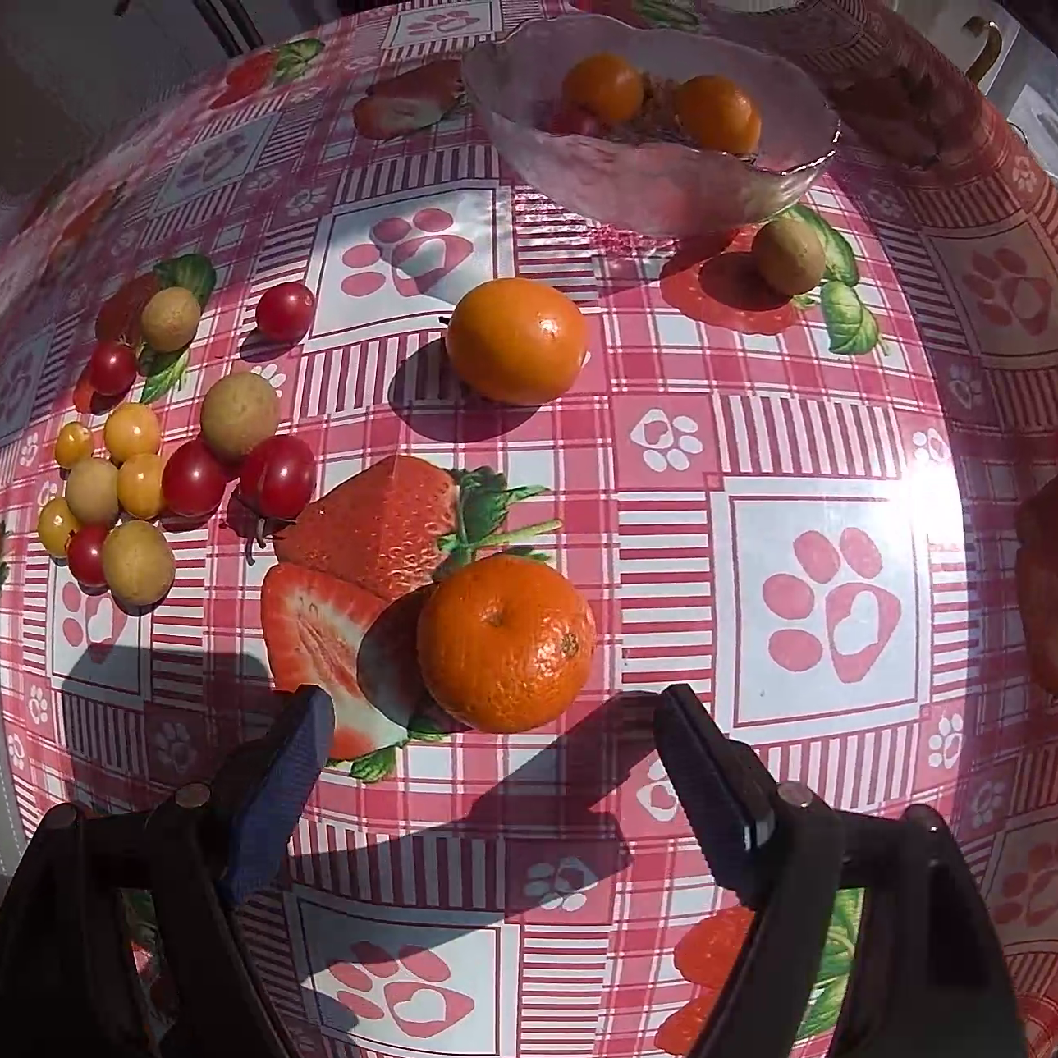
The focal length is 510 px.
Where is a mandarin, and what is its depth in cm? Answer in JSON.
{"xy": [506, 635], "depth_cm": 9.9}
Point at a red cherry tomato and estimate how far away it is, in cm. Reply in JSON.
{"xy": [283, 313], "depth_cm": 13.8}
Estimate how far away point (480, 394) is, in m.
0.140
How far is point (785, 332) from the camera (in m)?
0.130
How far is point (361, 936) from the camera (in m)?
0.121
